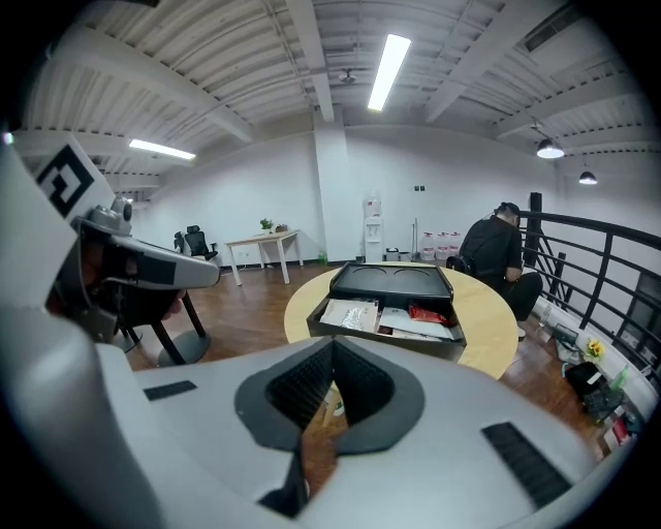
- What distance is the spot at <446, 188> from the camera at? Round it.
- 245 cm
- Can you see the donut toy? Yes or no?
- No
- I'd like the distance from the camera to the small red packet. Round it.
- 25 cm
